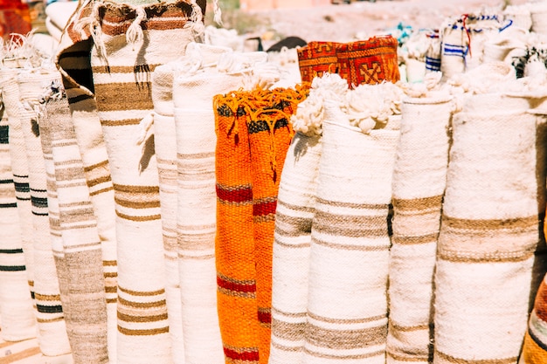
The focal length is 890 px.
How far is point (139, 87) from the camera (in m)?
2.884
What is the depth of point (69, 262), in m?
3.238
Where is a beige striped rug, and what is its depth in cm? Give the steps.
Pixel: (41, 216)
Edges: (28, 72), (54, 355)
Apparent span = √((54 − 28)² + (355 − 72)²) = 284 px
True span ≈ 115.0 cm
Depth = focal length × true span ÷ apparent span = 890 × 115.0 ÷ 284 = 360.4 cm
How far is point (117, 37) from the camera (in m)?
2.814
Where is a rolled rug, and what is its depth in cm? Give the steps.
Pixel: (93, 157)
Edges: (72, 18), (116, 359)
Apparent span = √((116 − 72)² + (359 − 18)²) = 344 px
True span ≈ 119.5 cm
Depth = focal length × true span ÷ apparent span = 890 × 119.5 ÷ 344 = 309.2 cm
